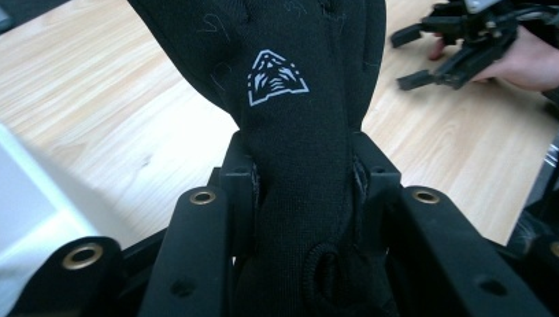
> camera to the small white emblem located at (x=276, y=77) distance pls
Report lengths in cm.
9.4cm
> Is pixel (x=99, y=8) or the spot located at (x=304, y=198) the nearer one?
The spot located at (x=304, y=198)
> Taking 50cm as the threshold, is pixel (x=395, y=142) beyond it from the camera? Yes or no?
No
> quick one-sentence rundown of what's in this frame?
Black gripper jaws hold a piece of black fabric with a small white emblem over a light wooden surface, with a white object at the left and a hand near another black gripper at the upper right.
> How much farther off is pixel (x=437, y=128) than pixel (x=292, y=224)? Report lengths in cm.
30.2cm
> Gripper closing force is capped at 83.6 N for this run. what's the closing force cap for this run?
83.6 N
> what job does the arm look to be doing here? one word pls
Grasping
